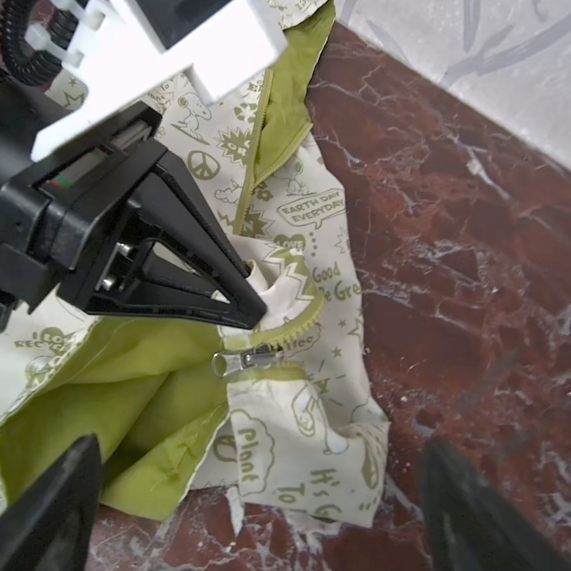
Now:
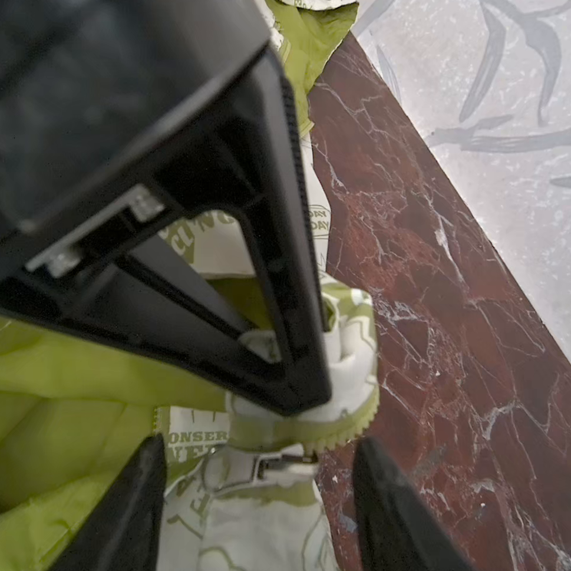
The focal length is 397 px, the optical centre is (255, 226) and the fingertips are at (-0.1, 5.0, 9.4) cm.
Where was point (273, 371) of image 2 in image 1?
[231, 306]
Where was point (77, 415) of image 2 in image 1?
[190, 388]
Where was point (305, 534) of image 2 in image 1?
[293, 396]
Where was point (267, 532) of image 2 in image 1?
[265, 397]
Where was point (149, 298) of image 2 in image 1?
[161, 290]
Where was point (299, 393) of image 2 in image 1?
[248, 311]
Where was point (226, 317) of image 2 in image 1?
[203, 288]
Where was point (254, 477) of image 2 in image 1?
[243, 366]
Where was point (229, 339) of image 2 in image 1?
[206, 298]
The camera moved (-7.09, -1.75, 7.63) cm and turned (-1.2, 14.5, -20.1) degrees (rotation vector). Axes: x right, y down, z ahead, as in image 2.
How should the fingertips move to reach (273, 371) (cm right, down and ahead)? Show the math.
Same point in image 1: (231, 306)
Lens distortion: small
Without the rotation = (231, 306) rotated by (1.2, -14.5, 20.1) degrees = (102, 270)
Shift in x = 102 − 273 = -171 px
Pixels from centre = 102 − 255 = -153 px
Depth = (focal length × move right − pixels from centre × move ahead) ÷ shift = (397 × (-7.09) − (-153) × 7.63) ÷ (-171) = (-2814.73 − (-1167.39)) ÷ (-171) = -1647.34 ÷ (-171) = 9.6 cm
Right of the camera ≈ 0.4 cm
Down from the camera ≈ 3.3 cm
Offset = (right, down, depth) − fingertips = (0.4, 3.3, 9.6) − (-0.1, 5.0, 9.4) = (0.5, -1.7, 0.2) cm
Between the fingers? maybe
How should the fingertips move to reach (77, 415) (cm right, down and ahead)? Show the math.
Same point in image 1: (190, 388)
Lens distortion: small
Without the rotation = (190, 388) rotated by (1.2, -14.5, 20.1) degrees = (26, 340)
Shift in y = 340 − 415 = -75 px
Pixels from centre = 340 − 226 = 114 px
Depth = (focal length × move down − pixels from centre × move ahead) ÷ shift = (397 × (-1.75) − 114 × 7.63) ÷ (-75) = (-694.75 − 869.82) ÷ (-75) = -1564.57 ÷ (-75) = 20.9 cm
Right of the camera ≈ -9.3 cm
Down from the camera ≈ 9.3 cm
Offset = (right, down, depth) − fingertips = (-9.3, 9.3, 20.9) − (-0.1, 5.0, 9.4) = (-9.2, 4.3, 11.5) cm
Between the fingers? no
